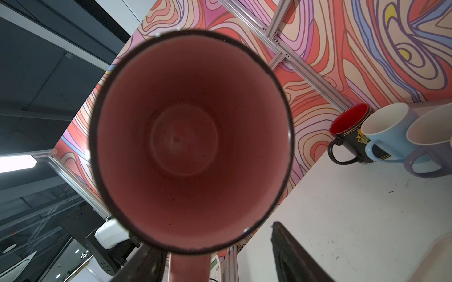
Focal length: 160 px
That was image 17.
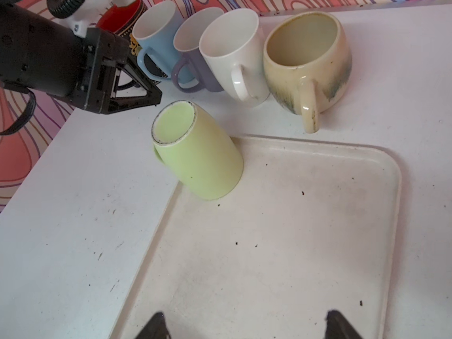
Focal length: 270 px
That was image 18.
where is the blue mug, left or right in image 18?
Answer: left
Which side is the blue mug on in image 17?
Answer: right
